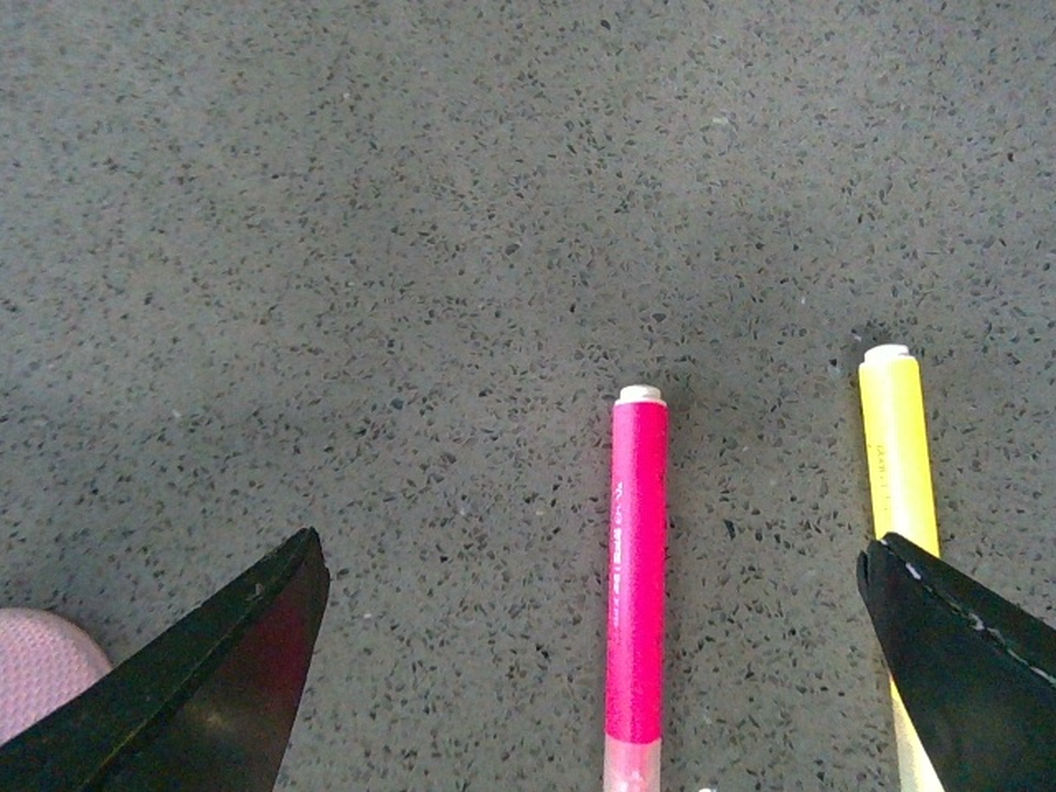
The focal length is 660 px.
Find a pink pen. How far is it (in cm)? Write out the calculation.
Position in the image: (636, 532)
Opposite edges: (610, 588), (664, 589)
Span in pixels = √((664 - 610)² + (589 - 588)²) = 54 px
Actual span ≈ 1.5 cm
Depth = focal length · actual span / span in pixels = 660 · 1.5 / 54 = 18.3 cm
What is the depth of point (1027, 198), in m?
0.19
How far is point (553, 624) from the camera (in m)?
0.19
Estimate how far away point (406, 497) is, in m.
0.20
